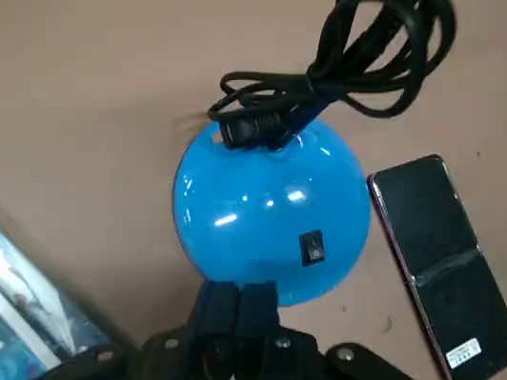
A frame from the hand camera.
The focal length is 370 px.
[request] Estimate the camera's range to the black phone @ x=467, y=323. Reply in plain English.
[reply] As far as I can tell, the black phone @ x=467, y=323 is 27.1 cm from the camera.
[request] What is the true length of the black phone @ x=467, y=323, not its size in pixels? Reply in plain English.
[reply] Based on the photo, the length of the black phone @ x=467, y=323 is estimated at 16.7 cm.
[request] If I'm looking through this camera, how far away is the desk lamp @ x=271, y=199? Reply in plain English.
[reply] The depth of the desk lamp @ x=271, y=199 is 25.3 cm.
